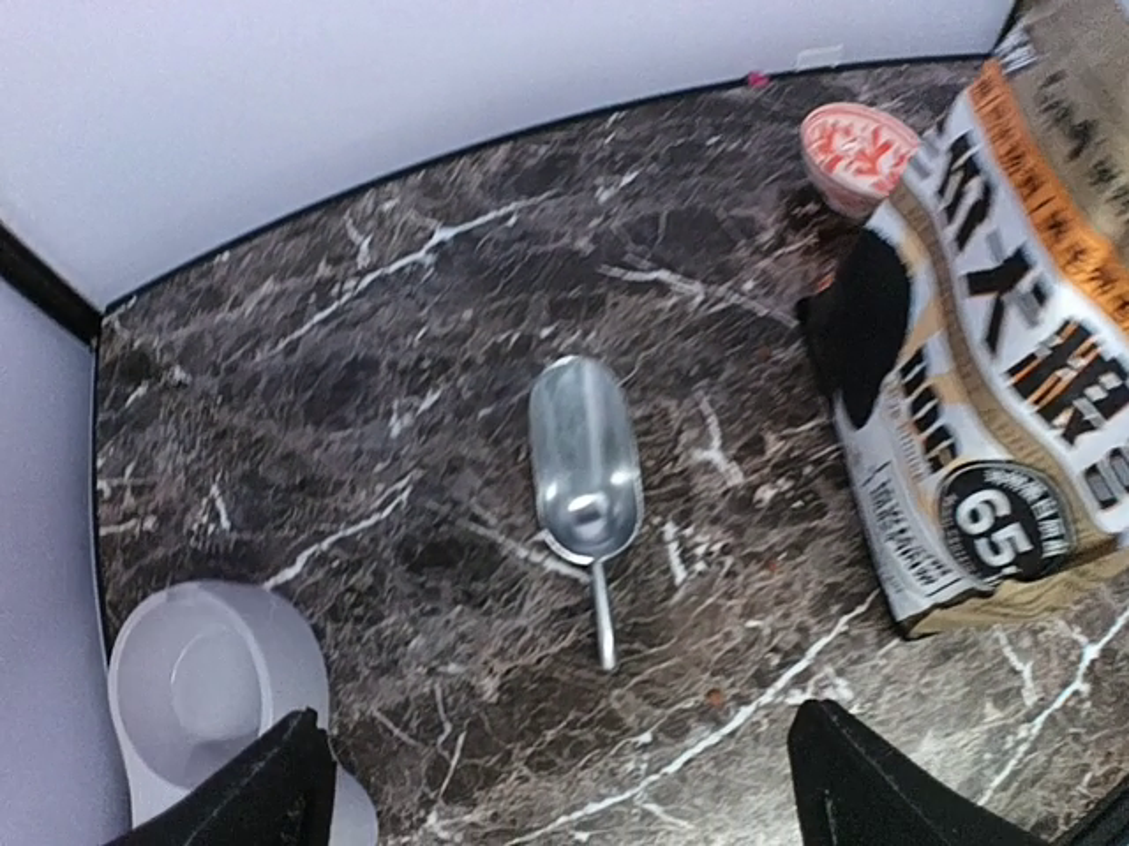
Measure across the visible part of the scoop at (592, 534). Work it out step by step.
Physical size ~ 18.0 cm
Edges: (574, 356), (606, 668)
Size in pixels = sqrt((606 - 574)**2 + (668 - 356)**2) = 314 px
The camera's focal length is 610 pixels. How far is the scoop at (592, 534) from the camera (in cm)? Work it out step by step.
Distance = focal length * physical size / size in pixels = 610 * 18.0 / 314 = 35.0 cm
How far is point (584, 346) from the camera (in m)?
0.421
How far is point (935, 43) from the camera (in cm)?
55.0
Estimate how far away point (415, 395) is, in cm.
41.7
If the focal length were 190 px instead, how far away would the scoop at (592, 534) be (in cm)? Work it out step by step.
Distance = focal length * physical size / size in pixels = 190 * 18.0 / 314 = 10.9 cm
